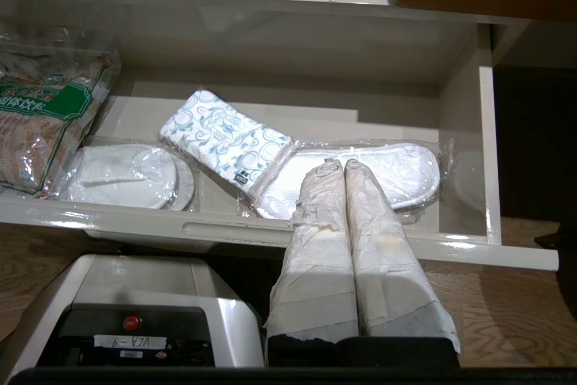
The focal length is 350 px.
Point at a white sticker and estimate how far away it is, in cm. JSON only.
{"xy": [104, 341], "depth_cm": 60.4}
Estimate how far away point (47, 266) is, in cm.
88.1
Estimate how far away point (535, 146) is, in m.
0.96
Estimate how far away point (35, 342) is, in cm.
59.3
